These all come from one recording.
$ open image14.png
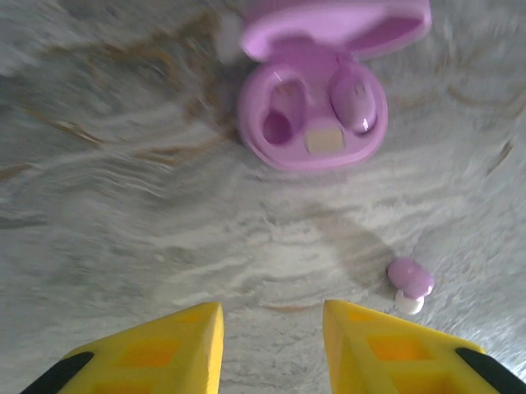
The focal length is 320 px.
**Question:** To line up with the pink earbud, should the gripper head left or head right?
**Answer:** right

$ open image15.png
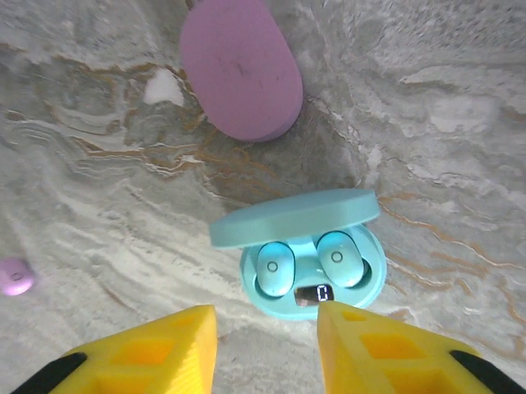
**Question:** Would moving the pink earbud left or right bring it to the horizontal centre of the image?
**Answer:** right

